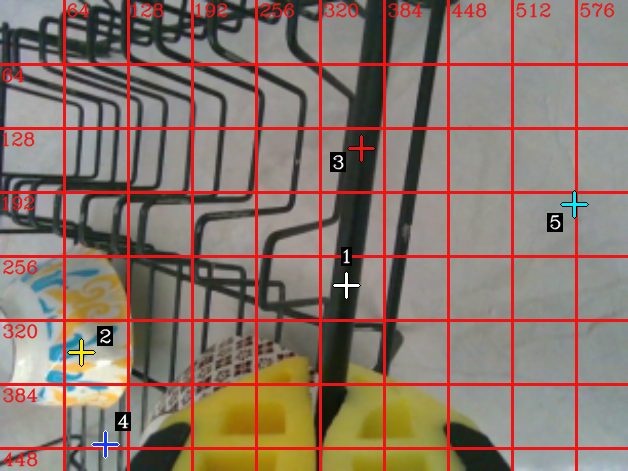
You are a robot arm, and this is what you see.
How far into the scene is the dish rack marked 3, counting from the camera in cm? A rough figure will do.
7 cm
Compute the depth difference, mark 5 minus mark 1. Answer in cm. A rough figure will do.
8 cm
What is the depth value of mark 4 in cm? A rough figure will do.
33 cm
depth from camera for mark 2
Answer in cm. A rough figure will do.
25 cm
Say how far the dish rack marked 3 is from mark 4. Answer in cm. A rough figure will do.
38 cm
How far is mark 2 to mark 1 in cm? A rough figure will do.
25 cm
